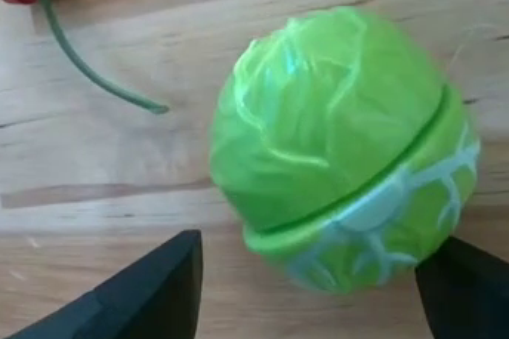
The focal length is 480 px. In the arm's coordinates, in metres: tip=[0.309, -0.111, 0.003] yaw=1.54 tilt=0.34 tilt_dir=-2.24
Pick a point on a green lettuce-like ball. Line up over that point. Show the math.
Green lettuce-like ball: pixel (341, 151)
Going straight down, the gripper lands at: (313, 249)
Gap right in the picture ≈ 0.009 m
Gap up in the picture ≈ 0.026 m
Picture right, in the arm's axes = (cos(yaw), sin(yaw)) = (cos(1.54), sin(1.54)) = (0.031, 1.000)
Picture up, in the arm's axes = (-sin(yaw), cos(yaw)) = (-1.000, 0.031)
Move = gap right × picture right + gap up × picture up = 0.009 × (0.031, 1.000) + 0.026 × (-1.000, 0.031) = (-0.026, 0.010) m
Goal = tip + move = (0.309, -0.111) + (-0.026, 0.010) = (0.283, -0.101) m
Length of the move = √((-0.026)² + 0.010²) = 0.028 m
Lined up to begin with (within 0.02 m)? 0.028 ≥ 0.02, so no
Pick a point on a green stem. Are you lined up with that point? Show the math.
Green stem: pixel (74, 55)
Going straight down, the gripper lands at: (313, 249)
Gap right in the picture ≈ -0.064 m
Gap up in the picture ≈ 0.045 m
Picture right, in the arm's axes = (cos(yaw), sin(yaw)) = (cos(1.54), sin(1.54)) = (0.031, 1.000)
Picture up, in the arm's axes = (-sin(yaw), cos(yaw)) = (-1.000, 0.031)
Move = gap right × picture right + gap up × picture up = -0.064 × (0.031, 1.000) + 0.045 × (-1.000, 0.031) = (-0.047, -0.063) m
Goal = tip + move = (0.309, -0.111) + (-0.047, -0.063) = (0.262, -0.174) m
Length of the move = √((-0.047)² + (-0.063)²) = 0.079 m
Lined up (within 0.02 m)? 0.079 ≥ 0.02, so no
